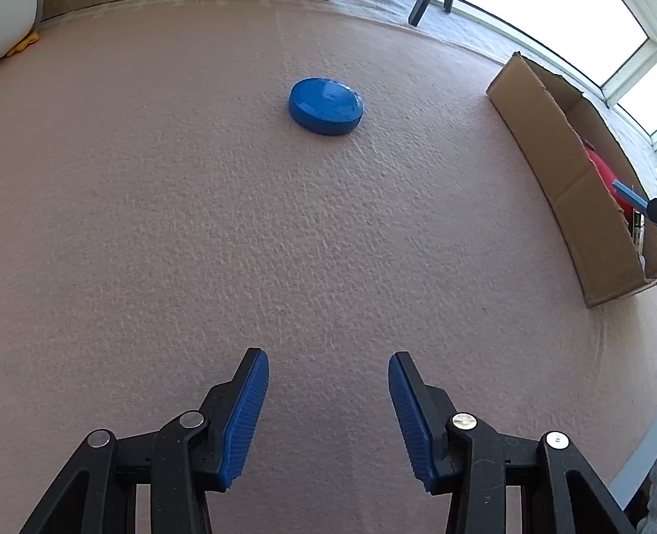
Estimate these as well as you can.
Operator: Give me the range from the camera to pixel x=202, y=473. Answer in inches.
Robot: 2.4 inches
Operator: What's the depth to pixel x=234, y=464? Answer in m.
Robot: 0.071 meters
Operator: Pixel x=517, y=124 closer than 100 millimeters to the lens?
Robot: No
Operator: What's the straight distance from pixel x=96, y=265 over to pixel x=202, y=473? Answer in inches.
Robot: 4.6 inches
